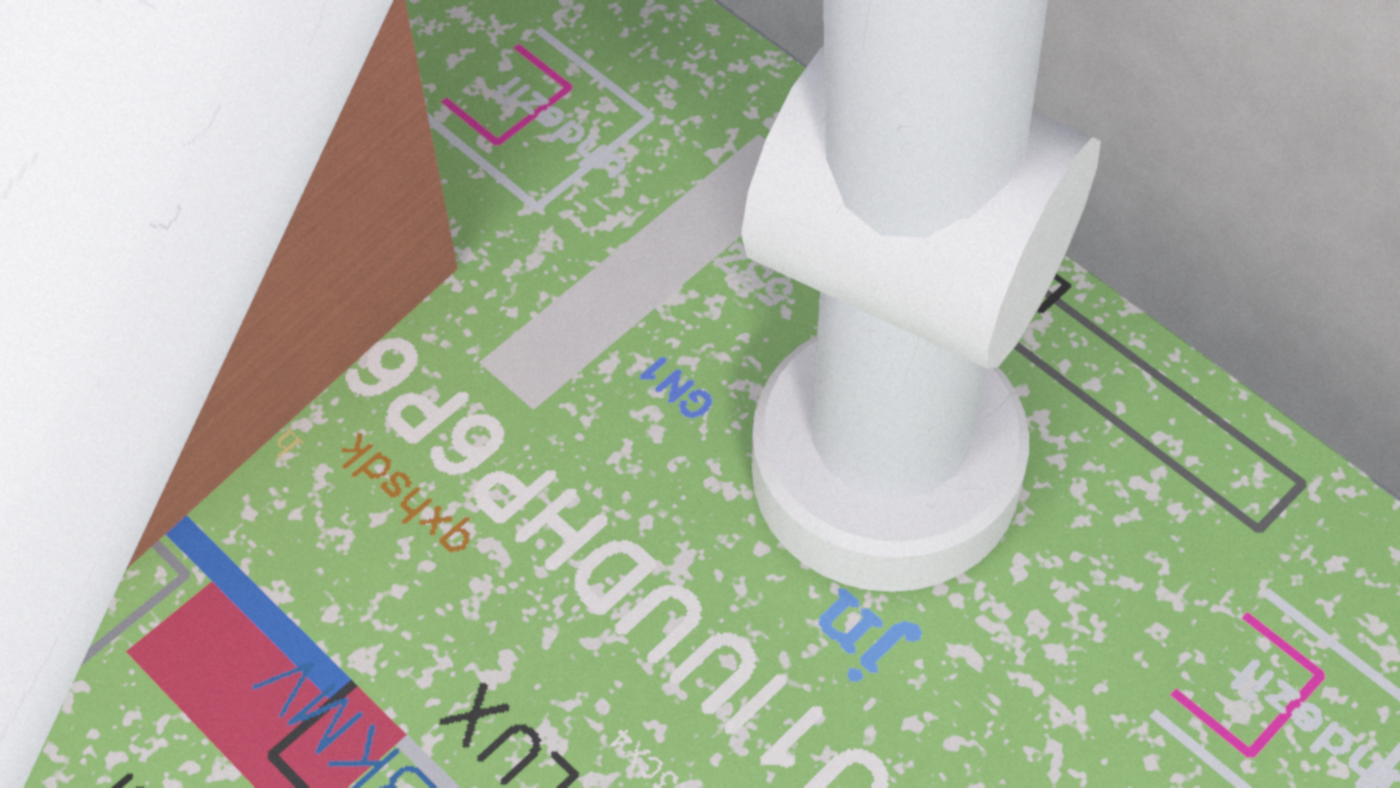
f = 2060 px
Q: Distance of point (x=1324, y=562) relative to point (x=432, y=581)? Use meters.
A: 0.324 m.
Q: Estimate the distance between the camera and point (x=432, y=581). Use meters.
A: 0.748 m.
Q: Can you tell how far point (x=1324, y=562) is from the camera? Use meters.
A: 0.748 m.
Q: Estimate the distance between the camera and point (x=552, y=451). Use meters.
A: 0.776 m.
Q: Which is the more faraway one, point (x=795, y=334) or point (x=877, y=75)?
A: Point (x=795, y=334).
Q: From this vantage point, how far off is point (x=1011, y=487)? Use meters.
A: 0.728 m.
